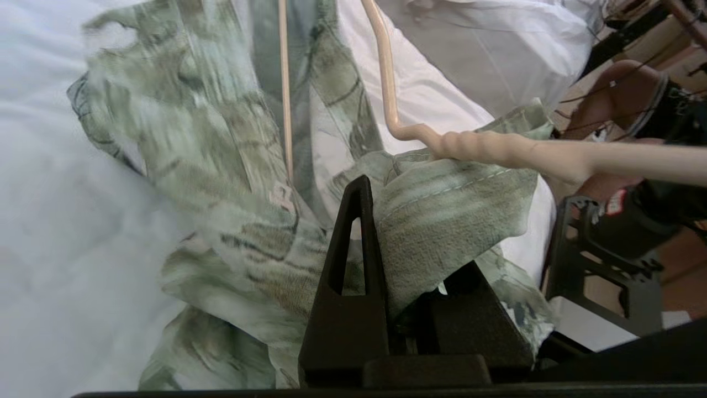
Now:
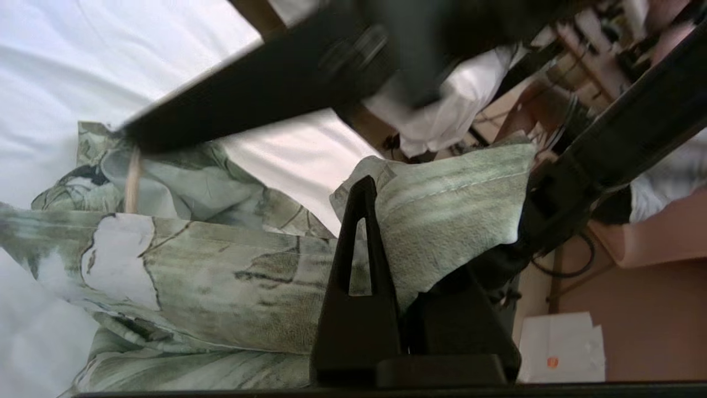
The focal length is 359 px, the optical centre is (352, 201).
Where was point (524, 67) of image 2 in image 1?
[610, 44]
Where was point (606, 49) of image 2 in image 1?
out of view
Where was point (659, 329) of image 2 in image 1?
out of view
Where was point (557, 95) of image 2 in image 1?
[644, 75]
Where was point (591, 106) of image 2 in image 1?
[684, 86]
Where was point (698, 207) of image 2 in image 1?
out of view
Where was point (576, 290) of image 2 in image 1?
[665, 288]
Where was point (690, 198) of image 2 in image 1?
out of view
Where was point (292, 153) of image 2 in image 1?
[419, 112]
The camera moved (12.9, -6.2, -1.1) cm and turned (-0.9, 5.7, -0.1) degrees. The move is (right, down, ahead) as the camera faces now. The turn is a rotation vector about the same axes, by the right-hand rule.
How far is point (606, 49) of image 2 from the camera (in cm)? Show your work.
Same point in image 1: out of view, so can't triangulate
Depth by eye ≈ 114.7 cm
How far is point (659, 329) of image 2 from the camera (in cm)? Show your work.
Same point in image 1: out of view, so can't triangulate
Depth by eye ≈ 120.5 cm
